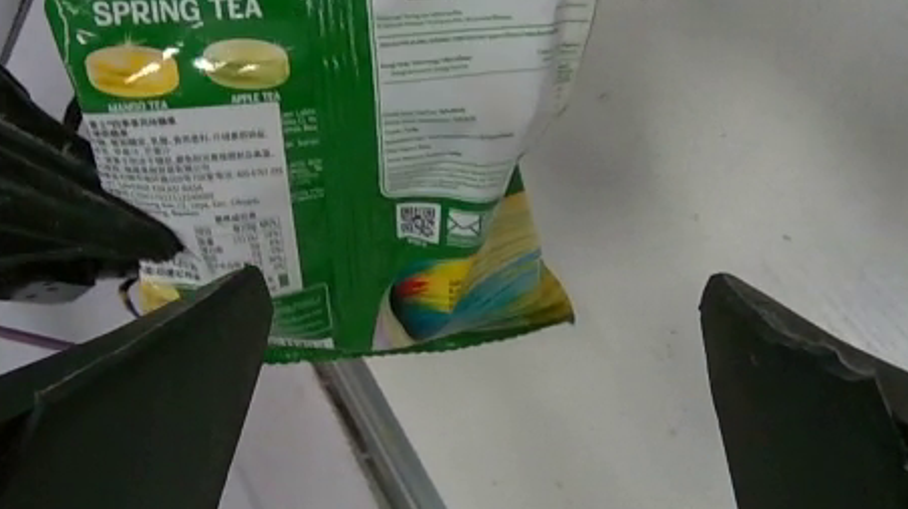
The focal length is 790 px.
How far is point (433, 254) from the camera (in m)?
0.217
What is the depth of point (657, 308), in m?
0.328
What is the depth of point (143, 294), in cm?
21.1
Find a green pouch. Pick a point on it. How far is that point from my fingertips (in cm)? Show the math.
Where the fingertips would meet: at (484, 289), depth ≈ 14.9 cm
Green pouch: at (323, 23), depth ≈ 17.8 cm
Forward = object depth - fingertip depth = 17.8 - 14.9 = 2.9 cm
Right of the fingertips ≈ -3.8 cm
Down from the fingertips ≈ -5.7 cm
Total distance = sqrt(forward^2 + right^2 + down^2) = sqrt(2.9^2 + (-3.8)^2 + (-5.7)^2) = 7.4 cm
